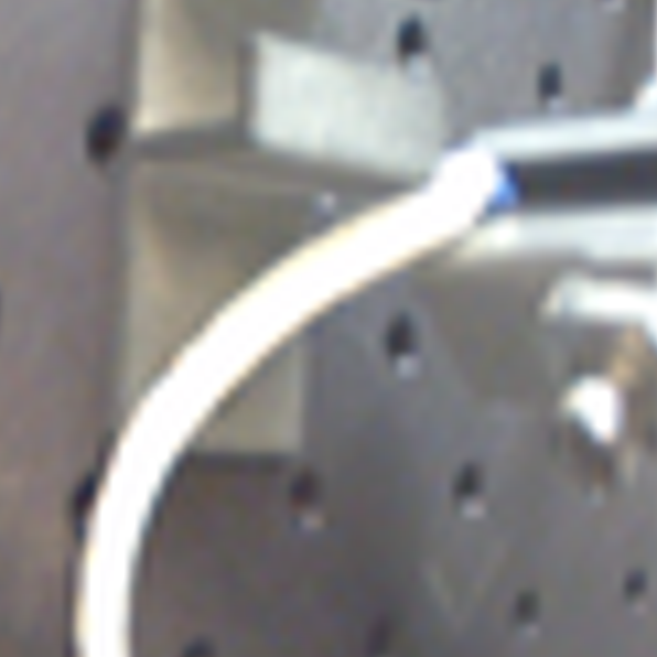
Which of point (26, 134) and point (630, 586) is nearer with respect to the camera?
point (26, 134)

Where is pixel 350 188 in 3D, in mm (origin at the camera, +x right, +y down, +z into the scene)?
(3, -13, 135)

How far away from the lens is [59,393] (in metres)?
0.13

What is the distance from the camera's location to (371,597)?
16.6 centimetres

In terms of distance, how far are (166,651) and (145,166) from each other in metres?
0.05

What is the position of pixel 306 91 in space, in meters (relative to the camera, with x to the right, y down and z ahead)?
(-0.002, -0.019, 0.120)

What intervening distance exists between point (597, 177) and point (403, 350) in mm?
53

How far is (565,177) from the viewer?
0.13m

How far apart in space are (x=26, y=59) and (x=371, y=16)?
56mm

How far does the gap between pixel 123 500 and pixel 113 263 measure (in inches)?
0.92

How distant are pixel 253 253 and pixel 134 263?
18mm

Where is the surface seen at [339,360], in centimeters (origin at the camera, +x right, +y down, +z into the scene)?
(0.1, 0.3, 16.0)

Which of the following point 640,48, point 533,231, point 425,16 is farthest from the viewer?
point 640,48

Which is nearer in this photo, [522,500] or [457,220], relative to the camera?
[457,220]

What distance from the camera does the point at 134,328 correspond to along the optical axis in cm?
13.4

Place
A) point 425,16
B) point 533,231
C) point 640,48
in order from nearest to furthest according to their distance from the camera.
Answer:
point 533,231, point 425,16, point 640,48

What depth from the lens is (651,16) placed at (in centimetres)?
21.1

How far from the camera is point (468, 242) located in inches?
5.10

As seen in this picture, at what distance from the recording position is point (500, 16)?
7.13 inches

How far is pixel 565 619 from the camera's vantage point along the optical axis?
19.8 centimetres

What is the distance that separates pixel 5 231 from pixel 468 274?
0.174 feet

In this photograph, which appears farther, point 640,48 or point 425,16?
point 640,48

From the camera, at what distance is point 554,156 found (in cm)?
12.9
